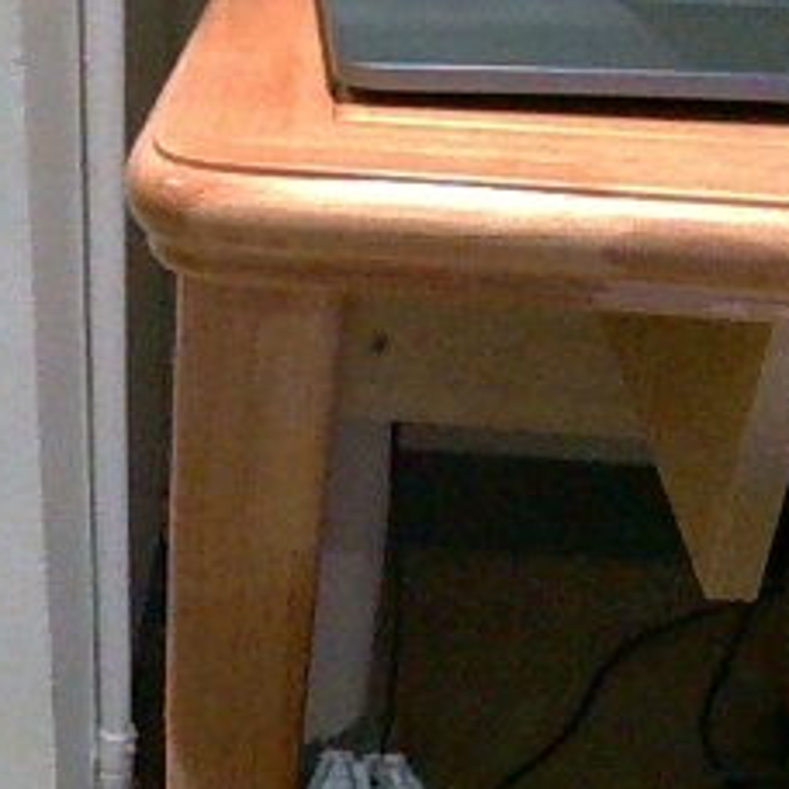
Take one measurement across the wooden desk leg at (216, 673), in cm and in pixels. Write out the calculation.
True size ≈ 3.8 cm
Opposite edges: (168, 669), (305, 683)
Size in the image = √((305 − 168)² + (683 − 669)²) = 138 px
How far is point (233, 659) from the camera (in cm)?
37.7
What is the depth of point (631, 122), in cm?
32.6
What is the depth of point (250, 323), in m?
0.32
